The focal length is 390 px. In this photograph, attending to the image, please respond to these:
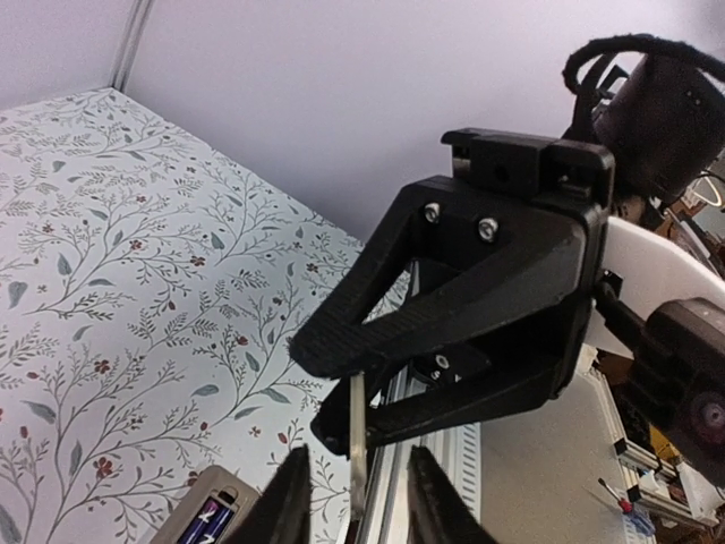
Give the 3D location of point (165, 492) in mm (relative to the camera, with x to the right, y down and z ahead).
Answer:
(-140, 164, 224)

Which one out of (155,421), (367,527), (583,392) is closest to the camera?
(155,421)

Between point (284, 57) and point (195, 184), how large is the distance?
273 millimetres

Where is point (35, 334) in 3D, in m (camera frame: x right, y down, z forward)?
(-0.273, 0.058, 0.245)

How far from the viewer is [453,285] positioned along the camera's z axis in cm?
9.6

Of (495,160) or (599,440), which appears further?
(599,440)

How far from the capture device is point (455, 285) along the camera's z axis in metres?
0.096

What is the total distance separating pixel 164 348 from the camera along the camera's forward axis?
0.315 meters

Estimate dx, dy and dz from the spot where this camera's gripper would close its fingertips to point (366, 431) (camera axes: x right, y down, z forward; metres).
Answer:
(0.002, -0.008, 0.002)

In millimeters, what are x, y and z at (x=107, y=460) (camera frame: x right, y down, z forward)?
(-183, 141, 215)

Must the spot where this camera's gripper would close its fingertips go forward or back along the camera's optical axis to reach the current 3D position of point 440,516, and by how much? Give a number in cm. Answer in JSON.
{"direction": "back", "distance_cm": 3.2}

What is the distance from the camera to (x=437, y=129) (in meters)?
0.605

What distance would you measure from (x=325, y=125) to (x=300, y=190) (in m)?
0.133

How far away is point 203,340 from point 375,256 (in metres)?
0.284

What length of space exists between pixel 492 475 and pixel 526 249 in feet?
1.326

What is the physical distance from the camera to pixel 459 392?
0.107 m

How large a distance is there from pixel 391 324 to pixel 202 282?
1.166 feet

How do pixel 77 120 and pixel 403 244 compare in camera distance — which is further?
pixel 77 120

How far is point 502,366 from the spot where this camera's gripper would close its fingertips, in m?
0.054

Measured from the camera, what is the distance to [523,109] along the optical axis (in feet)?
1.827

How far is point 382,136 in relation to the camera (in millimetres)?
629

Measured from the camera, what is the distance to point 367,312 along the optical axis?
0.110 m

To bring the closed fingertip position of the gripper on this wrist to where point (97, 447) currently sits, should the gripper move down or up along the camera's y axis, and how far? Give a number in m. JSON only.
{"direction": "down", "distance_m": 0.081}

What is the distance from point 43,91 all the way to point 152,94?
0.238 meters

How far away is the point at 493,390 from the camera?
0.109m

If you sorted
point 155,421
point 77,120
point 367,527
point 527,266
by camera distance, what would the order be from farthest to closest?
point 77,120, point 367,527, point 155,421, point 527,266

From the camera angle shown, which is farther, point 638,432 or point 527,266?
point 638,432
